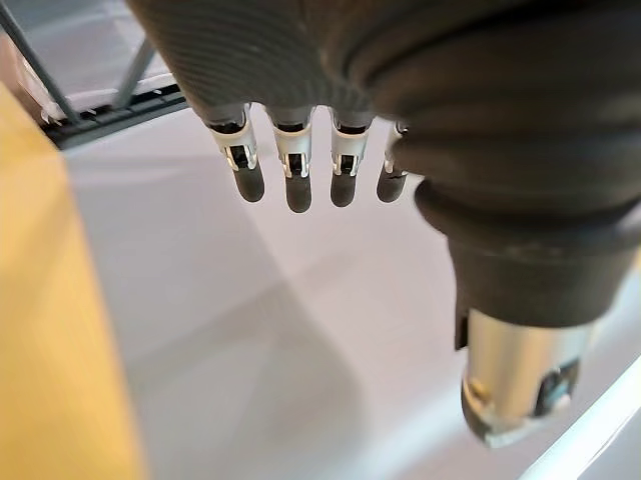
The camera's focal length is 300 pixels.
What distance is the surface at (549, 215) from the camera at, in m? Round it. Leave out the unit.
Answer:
0.12
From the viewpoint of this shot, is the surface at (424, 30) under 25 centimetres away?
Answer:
yes
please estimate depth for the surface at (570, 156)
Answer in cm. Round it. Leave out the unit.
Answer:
11
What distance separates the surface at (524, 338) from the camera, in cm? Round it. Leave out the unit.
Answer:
15
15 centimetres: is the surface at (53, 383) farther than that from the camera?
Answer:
yes
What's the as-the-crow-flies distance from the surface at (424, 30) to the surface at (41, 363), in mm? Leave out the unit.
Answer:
315
